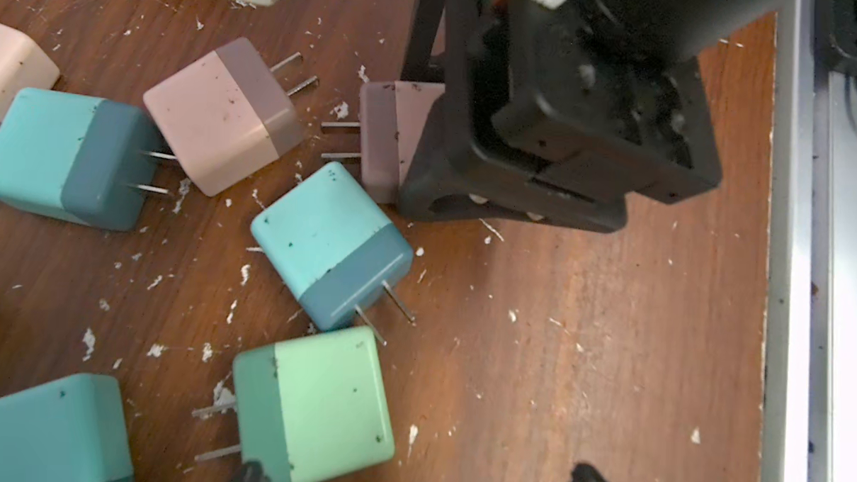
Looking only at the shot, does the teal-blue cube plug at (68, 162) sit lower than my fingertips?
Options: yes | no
no
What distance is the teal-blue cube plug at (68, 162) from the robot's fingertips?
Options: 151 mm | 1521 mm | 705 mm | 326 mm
151 mm
